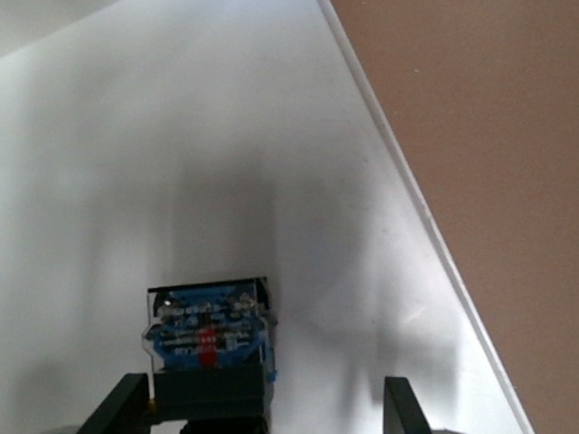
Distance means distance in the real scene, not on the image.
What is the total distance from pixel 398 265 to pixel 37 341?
0.145 m

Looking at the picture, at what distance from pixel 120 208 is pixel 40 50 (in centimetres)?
7.6

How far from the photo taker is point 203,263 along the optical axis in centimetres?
18.3

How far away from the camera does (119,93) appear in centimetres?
19.4

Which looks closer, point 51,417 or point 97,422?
point 97,422

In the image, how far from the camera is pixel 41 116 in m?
0.198

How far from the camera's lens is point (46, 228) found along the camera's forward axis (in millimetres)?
194

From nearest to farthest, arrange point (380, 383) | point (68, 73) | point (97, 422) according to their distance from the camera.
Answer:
1. point (97, 422)
2. point (380, 383)
3. point (68, 73)

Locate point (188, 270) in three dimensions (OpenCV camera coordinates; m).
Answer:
(-0.038, 0.020, 0.184)

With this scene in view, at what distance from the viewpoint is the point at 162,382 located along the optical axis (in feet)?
0.459

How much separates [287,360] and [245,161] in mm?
77

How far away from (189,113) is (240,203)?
4.2 centimetres

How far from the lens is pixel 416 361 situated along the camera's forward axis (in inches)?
6.91

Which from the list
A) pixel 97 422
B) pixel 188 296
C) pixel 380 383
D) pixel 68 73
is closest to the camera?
pixel 97 422

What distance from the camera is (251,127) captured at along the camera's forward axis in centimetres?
18.7

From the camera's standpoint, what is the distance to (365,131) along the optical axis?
186mm

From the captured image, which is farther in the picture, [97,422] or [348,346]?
[348,346]

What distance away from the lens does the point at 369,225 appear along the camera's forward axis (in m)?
0.181

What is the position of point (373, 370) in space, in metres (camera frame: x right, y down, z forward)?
(0.031, 0.056, 0.175)

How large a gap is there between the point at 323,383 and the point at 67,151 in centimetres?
13.6

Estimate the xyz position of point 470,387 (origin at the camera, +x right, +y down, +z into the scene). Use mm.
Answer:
(68, 64, 177)

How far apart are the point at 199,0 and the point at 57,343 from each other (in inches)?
5.82

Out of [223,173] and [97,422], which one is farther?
[223,173]
